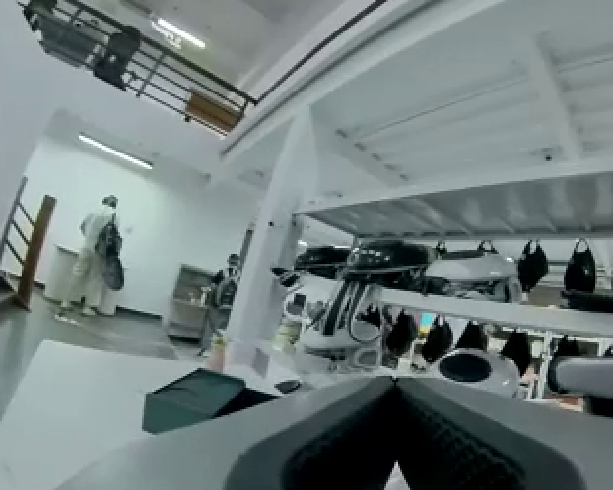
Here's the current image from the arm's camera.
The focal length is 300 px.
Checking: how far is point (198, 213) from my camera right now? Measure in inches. 215.4
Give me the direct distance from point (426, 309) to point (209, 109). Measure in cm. 455.2
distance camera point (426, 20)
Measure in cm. 120.3
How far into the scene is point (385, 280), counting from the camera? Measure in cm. 110.3
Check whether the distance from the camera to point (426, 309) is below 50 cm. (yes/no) No.
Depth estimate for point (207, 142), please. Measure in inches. 171.6
